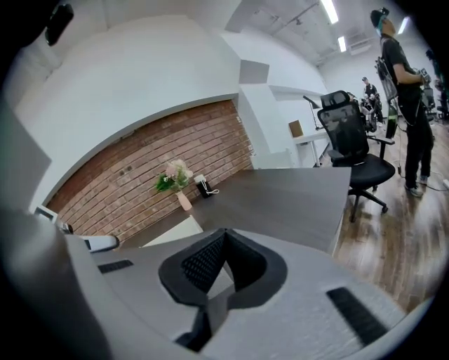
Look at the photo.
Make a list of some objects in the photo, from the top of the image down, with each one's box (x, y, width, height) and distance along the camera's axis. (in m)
- brown cardboard box: [289, 120, 14, 18]; 1.256 m
- white desk: [293, 129, 35, 38]; 0.951 m
- flower bouquet: [156, 160, 37, 50]; 0.578 m
- pink vase: [176, 191, 16, 20]; 0.668 m

